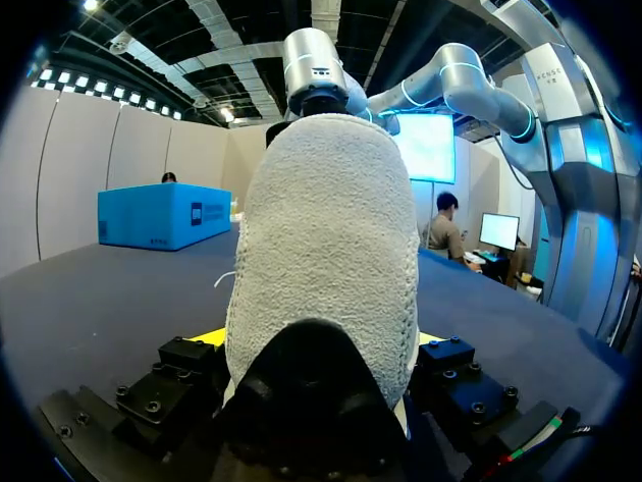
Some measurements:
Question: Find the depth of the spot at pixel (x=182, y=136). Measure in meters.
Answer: 1.952m

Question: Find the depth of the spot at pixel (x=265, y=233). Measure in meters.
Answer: 0.068m

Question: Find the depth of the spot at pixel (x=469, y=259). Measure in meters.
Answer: 1.753m

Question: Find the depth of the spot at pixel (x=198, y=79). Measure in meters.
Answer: 3.204m

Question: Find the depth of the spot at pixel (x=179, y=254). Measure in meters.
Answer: 0.354m

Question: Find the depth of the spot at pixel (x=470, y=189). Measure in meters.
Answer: 2.090m

